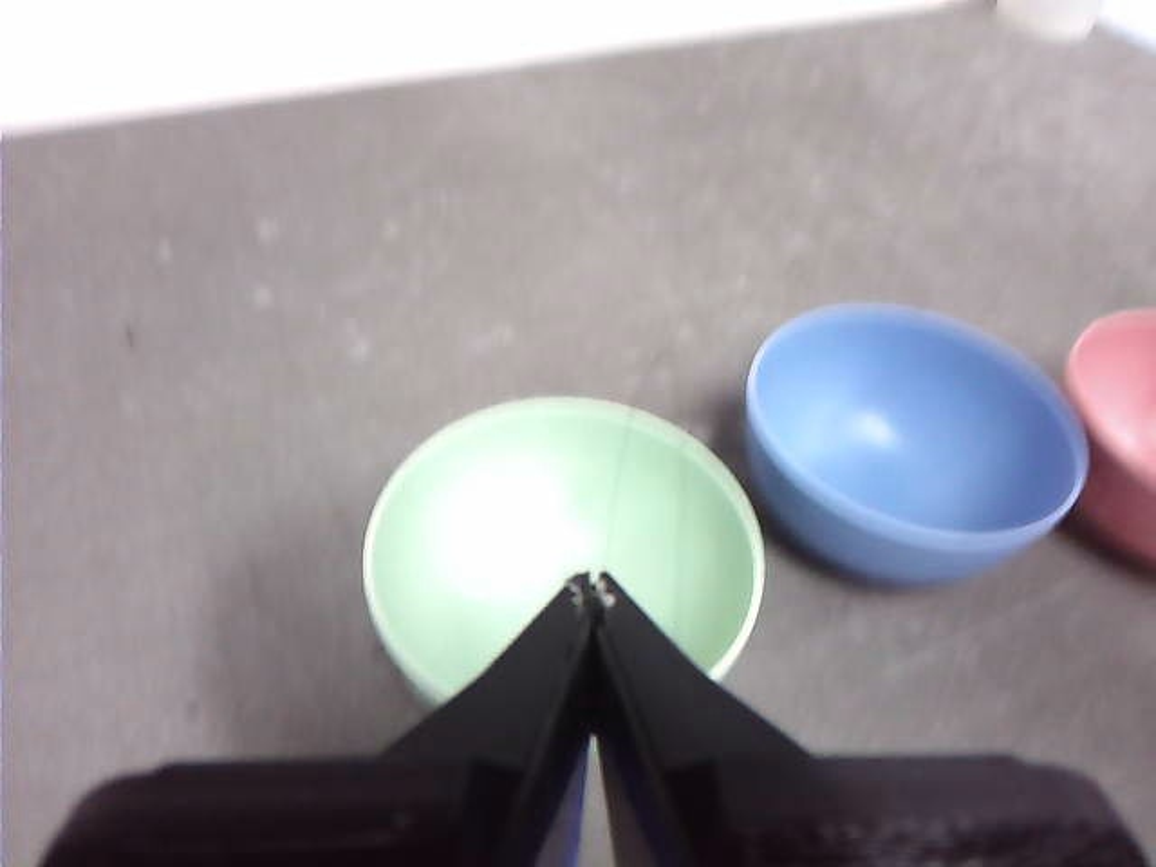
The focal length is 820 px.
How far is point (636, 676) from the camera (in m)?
0.095
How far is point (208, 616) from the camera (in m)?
0.362
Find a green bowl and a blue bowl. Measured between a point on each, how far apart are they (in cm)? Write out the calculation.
Green bowl: pixel (560, 540), depth ≈ 38.3 cm
Blue bowl: pixel (913, 439), depth ≈ 44.0 cm
Difference across the image ≈ 19.2 cm
Depth difference = 44.0 - 38.3 = 5.7 cm
Straight-line distance = sqrt(difference across the image^2 + depth difference^2) = sqrt(19.2^2 + 5.7^2) = 20.0 cm
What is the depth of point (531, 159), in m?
0.660
